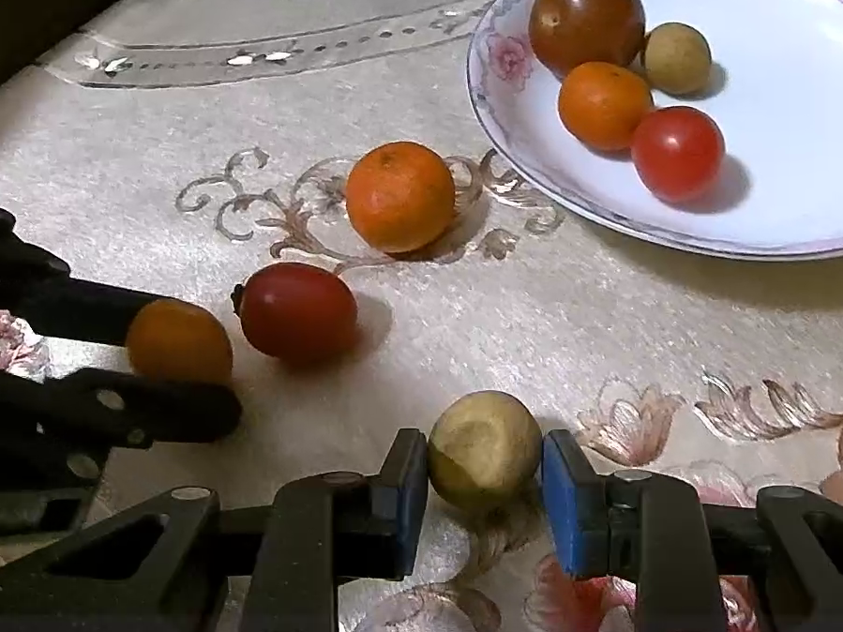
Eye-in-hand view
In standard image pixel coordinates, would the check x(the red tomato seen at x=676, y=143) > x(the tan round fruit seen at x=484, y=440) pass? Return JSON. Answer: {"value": "yes"}
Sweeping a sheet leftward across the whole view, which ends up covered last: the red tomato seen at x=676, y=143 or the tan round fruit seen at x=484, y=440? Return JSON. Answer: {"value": "the tan round fruit"}
